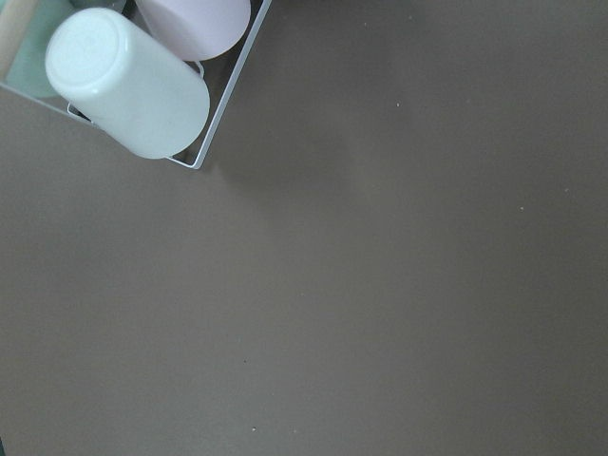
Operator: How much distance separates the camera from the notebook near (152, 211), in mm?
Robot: Not in frame
Operator: Is the point at (302, 400) or the point at (162, 86) the nearer one?
Robot: point at (162, 86)
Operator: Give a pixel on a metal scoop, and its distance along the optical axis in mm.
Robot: Not found
Operator: What's the range from the camera to the point at (354, 221), in mm?
Robot: 390
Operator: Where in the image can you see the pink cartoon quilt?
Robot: Pink cartoon quilt not found
